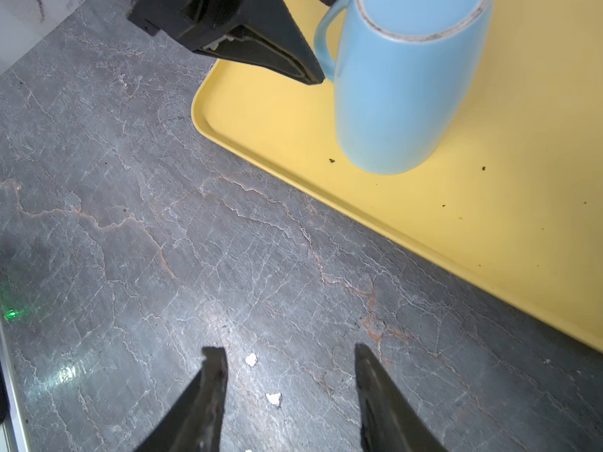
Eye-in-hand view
Prompt: Please tell me the depth of the surface at (579, 164) as seen from the camera. (in mm)
Response: 183 mm

Prompt: Quick one: depth of the surface at (152, 287) (mm)?
Response: 224 mm

Prompt: How far away does the surface at (141, 214) sit from the point where this was shot (mm)?
Response: 239 mm

